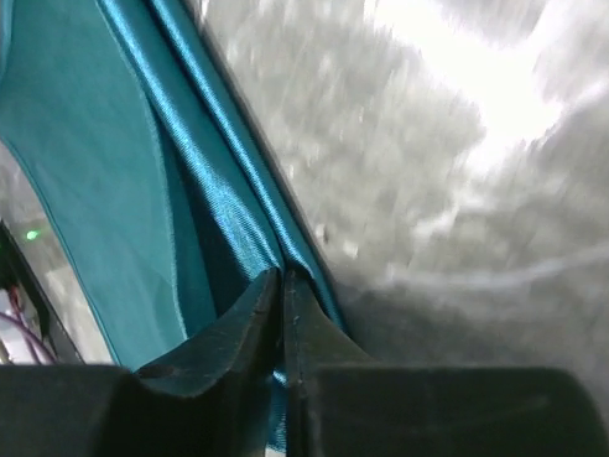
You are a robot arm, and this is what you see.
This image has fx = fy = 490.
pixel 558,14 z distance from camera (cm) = 7.6
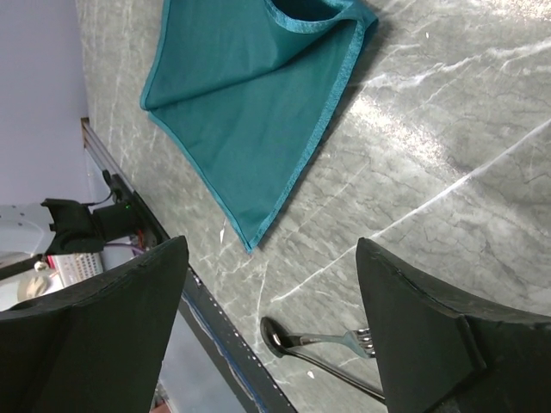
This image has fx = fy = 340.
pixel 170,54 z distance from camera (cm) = 36.6
